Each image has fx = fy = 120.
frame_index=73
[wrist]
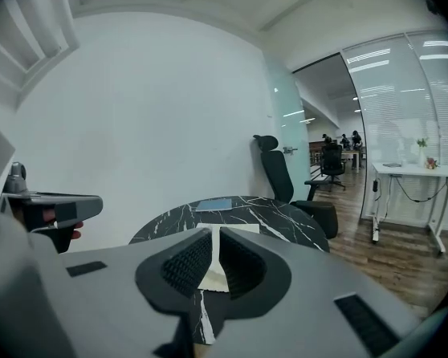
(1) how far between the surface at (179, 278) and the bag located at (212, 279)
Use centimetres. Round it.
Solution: It comes to 28 cm.
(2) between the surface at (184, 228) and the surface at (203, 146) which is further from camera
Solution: Farther: the surface at (203, 146)
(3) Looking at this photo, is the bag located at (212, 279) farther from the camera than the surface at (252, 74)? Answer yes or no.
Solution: no
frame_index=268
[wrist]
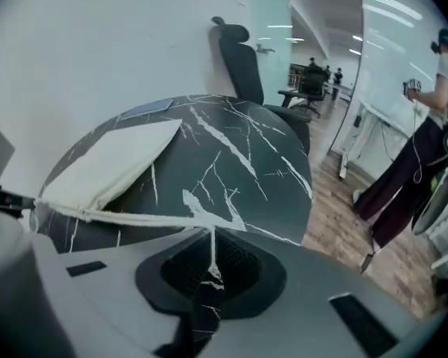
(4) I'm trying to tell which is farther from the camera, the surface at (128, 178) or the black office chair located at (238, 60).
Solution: The black office chair located at (238, 60), I'd say.
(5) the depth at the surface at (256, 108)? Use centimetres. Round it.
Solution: I'd estimate 35 cm.
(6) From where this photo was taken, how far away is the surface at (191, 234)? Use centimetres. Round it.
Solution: Somewhere near 9 cm.
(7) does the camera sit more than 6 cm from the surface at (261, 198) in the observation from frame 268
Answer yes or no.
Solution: yes
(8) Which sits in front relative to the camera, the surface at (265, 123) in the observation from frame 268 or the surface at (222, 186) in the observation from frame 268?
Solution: The surface at (222, 186) in the observation from frame 268 is in front.
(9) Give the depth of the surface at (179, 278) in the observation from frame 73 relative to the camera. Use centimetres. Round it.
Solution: About 6 cm from the camera.
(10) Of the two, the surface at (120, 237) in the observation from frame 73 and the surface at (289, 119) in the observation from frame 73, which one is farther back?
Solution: Farther: the surface at (289, 119) in the observation from frame 73
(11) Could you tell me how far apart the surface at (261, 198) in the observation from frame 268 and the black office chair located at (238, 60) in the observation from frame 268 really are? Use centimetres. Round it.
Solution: The distance is about 84 cm.
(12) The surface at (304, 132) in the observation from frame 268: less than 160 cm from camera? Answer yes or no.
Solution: yes
